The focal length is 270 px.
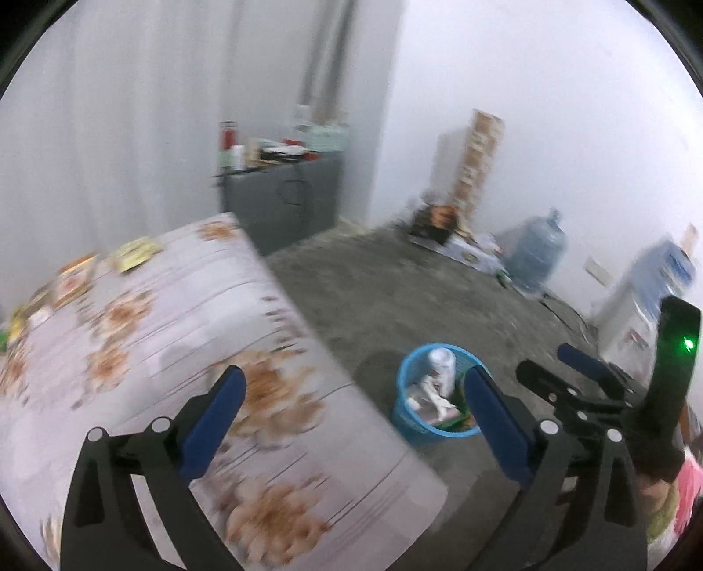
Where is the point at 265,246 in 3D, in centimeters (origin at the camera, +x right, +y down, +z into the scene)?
(-37.4, -21.4, 112.2)

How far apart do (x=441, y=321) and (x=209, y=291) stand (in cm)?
88.1

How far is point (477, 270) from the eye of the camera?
1.32m

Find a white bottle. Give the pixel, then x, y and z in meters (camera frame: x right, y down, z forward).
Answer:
[442, 363], at (0.219, 0.162, 0.613)

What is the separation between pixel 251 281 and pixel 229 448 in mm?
225

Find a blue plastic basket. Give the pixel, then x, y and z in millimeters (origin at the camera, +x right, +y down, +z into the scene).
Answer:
[407, 415], at (129, 276, 572)

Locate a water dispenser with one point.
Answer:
[646, 294]

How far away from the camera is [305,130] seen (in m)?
1.03

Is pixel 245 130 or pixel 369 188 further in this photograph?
pixel 369 188

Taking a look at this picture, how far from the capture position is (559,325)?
1095 millimetres

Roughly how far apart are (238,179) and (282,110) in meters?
0.51

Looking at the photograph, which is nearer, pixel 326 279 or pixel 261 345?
pixel 261 345

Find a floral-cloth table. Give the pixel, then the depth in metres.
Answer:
(176, 352), 0.251 metres

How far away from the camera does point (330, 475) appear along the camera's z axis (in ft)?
0.62

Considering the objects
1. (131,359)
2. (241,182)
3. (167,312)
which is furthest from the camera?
(241,182)

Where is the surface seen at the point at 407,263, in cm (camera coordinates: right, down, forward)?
(26.6, -15.3, 126.5)

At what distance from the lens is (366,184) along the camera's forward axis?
1.27 m

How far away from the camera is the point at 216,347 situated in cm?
26.6

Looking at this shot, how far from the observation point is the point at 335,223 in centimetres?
139.1

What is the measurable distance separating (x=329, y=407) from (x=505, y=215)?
151.1 centimetres

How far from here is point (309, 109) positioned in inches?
42.60
